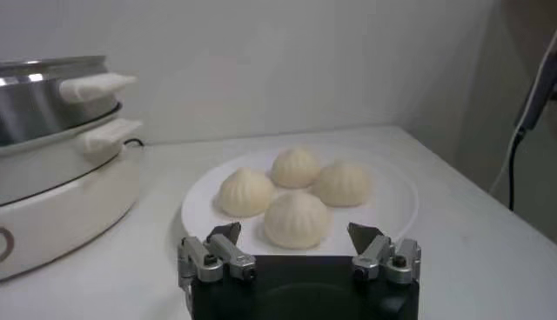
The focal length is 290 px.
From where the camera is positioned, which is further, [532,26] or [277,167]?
[532,26]

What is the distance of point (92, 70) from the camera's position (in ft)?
1.10

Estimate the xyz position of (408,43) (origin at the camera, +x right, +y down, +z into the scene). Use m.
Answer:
(0.272, -0.252, 0.608)

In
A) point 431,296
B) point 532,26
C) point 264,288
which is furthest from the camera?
point 532,26

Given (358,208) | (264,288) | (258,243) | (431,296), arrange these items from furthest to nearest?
(358,208) > (258,243) > (431,296) > (264,288)

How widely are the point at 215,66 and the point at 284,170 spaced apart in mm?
328

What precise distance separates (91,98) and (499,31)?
2.481ft

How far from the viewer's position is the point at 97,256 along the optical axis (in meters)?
0.34

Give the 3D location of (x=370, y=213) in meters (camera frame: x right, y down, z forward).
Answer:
(0.118, 0.070, 0.380)

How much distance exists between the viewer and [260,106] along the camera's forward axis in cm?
66.5

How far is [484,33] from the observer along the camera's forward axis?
59.8cm

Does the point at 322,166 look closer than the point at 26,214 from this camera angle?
No

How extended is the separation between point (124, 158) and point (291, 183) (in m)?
0.25

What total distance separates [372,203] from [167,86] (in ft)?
1.68

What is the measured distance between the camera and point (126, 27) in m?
0.60

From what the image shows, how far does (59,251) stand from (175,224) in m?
0.13

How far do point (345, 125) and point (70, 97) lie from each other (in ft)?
1.78

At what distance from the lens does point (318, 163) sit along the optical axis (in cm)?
44.6

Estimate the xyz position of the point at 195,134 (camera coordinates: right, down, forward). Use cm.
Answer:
(-21.0, -6.5, 69.3)

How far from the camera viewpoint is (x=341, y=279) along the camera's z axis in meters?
0.14

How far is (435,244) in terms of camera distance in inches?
13.10

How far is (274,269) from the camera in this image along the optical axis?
15.2cm
